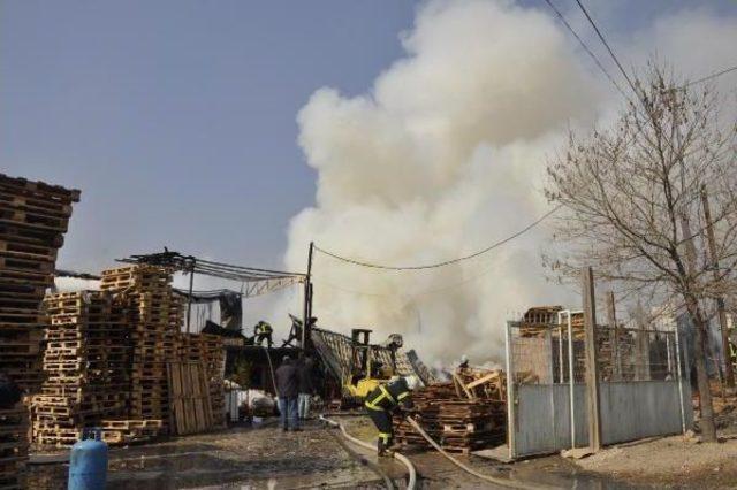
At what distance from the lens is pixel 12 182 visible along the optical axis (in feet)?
31.8

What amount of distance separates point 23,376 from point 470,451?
807 cm

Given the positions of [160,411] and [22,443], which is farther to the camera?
[160,411]

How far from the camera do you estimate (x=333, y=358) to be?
28.6 meters

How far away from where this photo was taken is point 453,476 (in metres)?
10.8

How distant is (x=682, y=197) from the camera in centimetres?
1305

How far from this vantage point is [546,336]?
12844 mm

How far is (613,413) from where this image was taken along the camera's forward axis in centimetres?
1332

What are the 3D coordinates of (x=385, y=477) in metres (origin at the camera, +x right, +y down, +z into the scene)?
(0.25, 3.54, 10.01)

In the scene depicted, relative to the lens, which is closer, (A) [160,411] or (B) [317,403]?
(A) [160,411]

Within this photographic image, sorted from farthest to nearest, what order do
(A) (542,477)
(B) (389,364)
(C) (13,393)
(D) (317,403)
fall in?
(B) (389,364), (D) (317,403), (A) (542,477), (C) (13,393)

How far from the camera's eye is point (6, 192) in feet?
31.4

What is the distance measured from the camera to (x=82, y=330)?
15484mm

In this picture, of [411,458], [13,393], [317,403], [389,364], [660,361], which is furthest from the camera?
[389,364]

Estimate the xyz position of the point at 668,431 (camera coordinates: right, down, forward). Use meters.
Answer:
(6.77, 4.22, 14.88)

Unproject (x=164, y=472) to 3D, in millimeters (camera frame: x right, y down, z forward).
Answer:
(-3458, 3848, 11164)

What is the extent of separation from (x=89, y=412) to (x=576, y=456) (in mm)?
10793

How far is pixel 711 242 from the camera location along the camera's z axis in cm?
1369

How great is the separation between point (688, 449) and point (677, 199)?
15.5 ft

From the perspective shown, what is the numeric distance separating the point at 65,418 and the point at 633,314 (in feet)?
42.8

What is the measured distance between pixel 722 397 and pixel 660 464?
37.4 ft

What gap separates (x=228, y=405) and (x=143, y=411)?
12.3ft

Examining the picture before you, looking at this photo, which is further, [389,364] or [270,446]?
[389,364]
